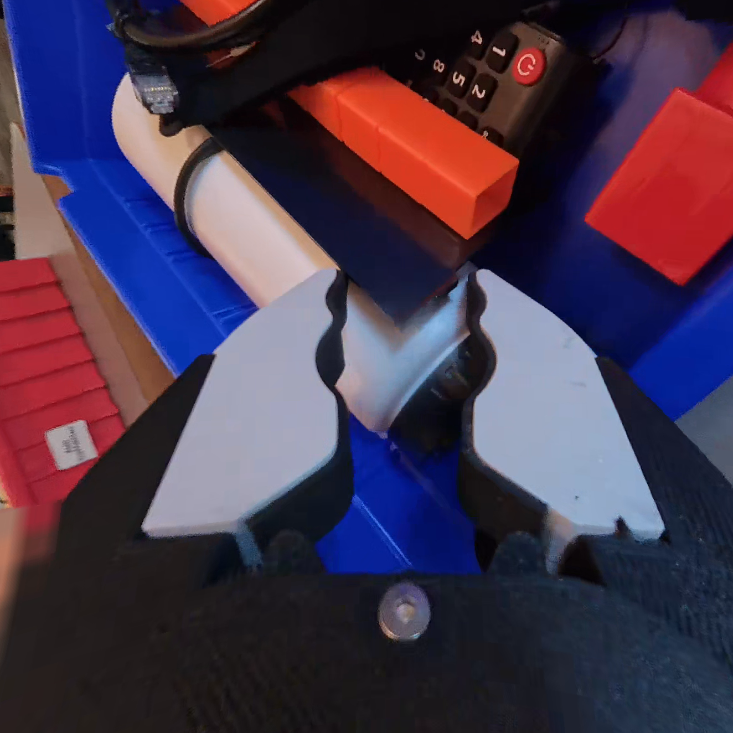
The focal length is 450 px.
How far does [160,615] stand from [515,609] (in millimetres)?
41

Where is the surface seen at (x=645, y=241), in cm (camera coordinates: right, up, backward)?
(7.3, 3.3, -10.7)

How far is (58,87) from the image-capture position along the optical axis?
21.8 cm

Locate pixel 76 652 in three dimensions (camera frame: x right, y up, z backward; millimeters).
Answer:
(-32, -31, -58)

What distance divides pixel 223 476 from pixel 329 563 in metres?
0.099

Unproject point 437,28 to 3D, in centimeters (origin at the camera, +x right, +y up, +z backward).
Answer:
(2.0, 9.6, -11.2)

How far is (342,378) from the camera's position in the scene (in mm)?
153

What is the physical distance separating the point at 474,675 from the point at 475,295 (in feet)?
0.275

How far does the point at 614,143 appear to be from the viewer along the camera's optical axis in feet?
0.421

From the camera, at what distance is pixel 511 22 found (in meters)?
0.111

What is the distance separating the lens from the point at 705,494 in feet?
0.215

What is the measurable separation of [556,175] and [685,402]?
89mm

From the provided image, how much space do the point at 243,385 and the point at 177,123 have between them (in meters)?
0.125

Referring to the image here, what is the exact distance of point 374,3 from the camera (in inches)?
4.49

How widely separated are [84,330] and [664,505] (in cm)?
55.3

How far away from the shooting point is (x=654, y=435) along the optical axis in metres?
0.074

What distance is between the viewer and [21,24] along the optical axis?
0.632ft

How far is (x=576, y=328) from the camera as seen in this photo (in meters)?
0.162
